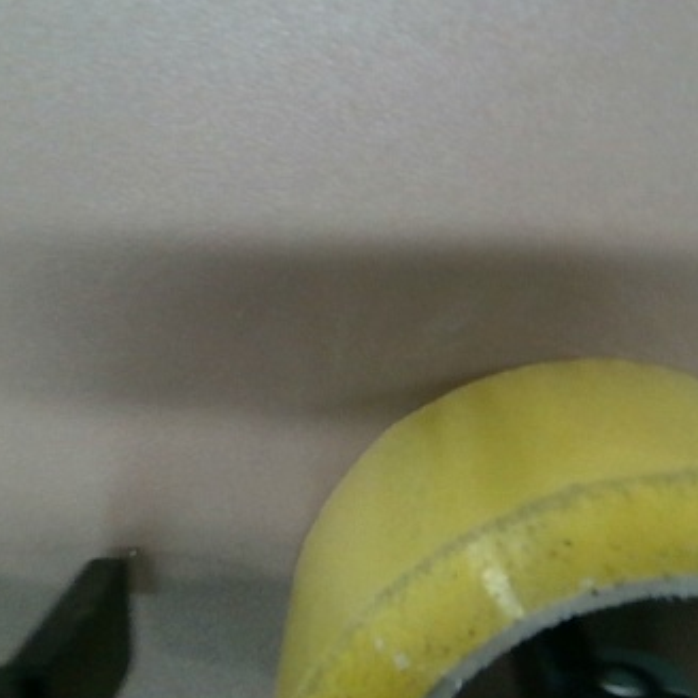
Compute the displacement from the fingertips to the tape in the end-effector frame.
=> The tape is 3.3cm right, 4.1cm up and 5.9cm back.
